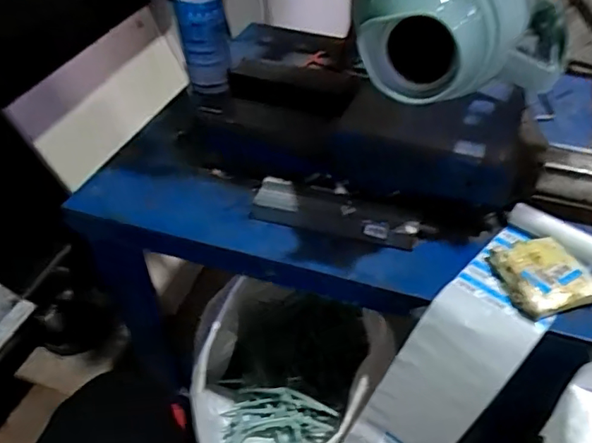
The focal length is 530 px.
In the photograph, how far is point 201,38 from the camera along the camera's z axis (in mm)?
751

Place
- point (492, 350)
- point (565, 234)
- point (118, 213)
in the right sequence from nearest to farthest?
point (492, 350) → point (565, 234) → point (118, 213)

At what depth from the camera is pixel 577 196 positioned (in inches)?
25.07

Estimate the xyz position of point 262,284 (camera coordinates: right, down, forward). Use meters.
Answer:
(-0.068, 0.134, 1.103)

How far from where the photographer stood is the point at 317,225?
2.140 ft

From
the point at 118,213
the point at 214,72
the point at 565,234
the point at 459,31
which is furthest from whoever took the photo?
the point at 214,72

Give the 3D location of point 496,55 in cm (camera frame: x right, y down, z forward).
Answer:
(16.6, -13.6, 44.8)

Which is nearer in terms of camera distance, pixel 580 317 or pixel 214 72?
pixel 580 317

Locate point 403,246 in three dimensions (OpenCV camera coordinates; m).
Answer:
(0.129, 0.030, 0.627)

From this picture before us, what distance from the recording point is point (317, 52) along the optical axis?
101.5 centimetres

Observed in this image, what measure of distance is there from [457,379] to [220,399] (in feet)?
1.715

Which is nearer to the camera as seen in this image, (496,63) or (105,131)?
(496,63)

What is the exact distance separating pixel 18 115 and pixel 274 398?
2.353ft

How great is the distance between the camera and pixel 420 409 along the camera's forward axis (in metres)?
0.593

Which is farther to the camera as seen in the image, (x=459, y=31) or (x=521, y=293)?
(x=521, y=293)

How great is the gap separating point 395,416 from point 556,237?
28.9 cm

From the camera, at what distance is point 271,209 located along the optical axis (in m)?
0.663

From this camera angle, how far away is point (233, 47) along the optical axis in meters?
1.057

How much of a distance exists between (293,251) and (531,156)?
0.314m

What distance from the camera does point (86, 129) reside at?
142.5 cm

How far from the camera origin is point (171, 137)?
0.798 meters

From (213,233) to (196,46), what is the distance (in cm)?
26.8

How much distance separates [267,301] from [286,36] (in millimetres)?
518
